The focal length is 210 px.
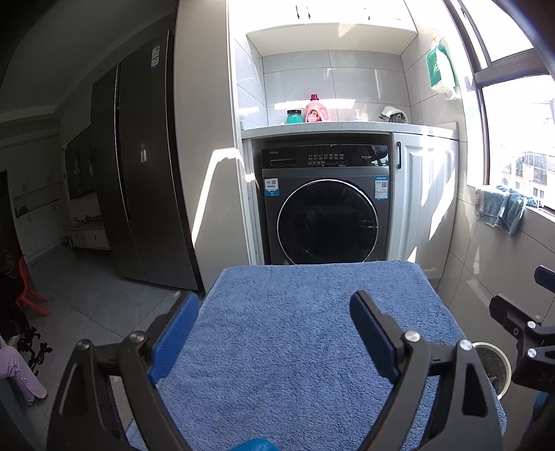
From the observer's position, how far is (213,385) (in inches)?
10.63

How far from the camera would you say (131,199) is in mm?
1161

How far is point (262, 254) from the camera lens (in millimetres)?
1153

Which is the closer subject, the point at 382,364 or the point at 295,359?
the point at 382,364

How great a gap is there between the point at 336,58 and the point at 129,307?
7.764 feet

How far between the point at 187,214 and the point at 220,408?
3.155ft

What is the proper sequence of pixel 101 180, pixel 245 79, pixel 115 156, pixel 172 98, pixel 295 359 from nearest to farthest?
pixel 295 359 < pixel 172 98 < pixel 245 79 < pixel 115 156 < pixel 101 180

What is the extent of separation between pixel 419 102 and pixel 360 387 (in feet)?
5.34

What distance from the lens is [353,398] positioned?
229 mm

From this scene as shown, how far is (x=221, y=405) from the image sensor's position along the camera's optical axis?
23.4 cm

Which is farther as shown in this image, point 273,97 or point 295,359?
point 273,97

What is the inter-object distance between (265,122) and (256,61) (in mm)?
485

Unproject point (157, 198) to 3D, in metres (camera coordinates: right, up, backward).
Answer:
(-0.686, 0.207, -1.106)

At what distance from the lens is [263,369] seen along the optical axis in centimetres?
30.4

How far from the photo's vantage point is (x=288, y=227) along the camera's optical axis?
3.312 feet

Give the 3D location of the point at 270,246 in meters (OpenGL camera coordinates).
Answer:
(-0.022, -0.066, -1.084)

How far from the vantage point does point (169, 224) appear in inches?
45.23

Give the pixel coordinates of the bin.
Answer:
(499,367)

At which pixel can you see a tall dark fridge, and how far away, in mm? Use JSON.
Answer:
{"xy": [145, 167], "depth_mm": 1051}

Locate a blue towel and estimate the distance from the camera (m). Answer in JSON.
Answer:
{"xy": [295, 347], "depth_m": 0.344}
